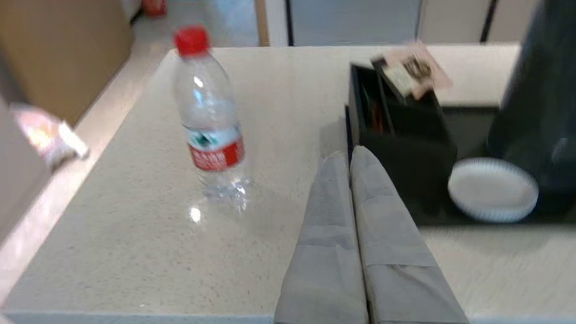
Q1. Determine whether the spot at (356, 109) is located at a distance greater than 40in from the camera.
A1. No.

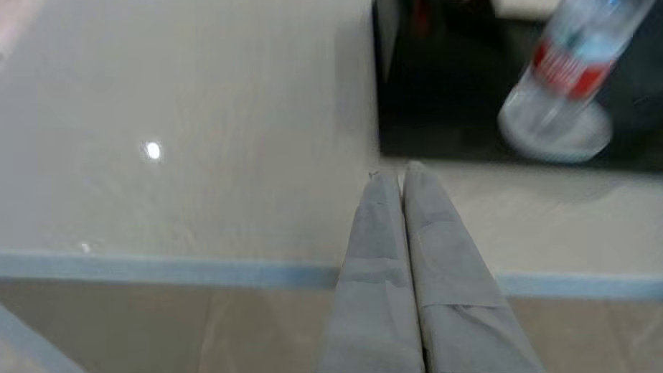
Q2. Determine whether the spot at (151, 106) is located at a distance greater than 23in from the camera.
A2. No.

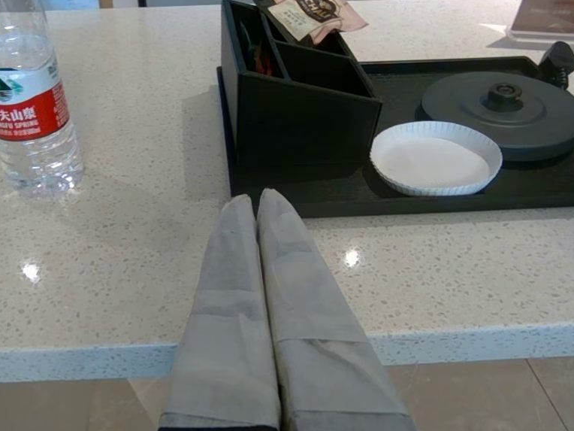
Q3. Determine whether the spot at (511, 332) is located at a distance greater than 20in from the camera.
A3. No.

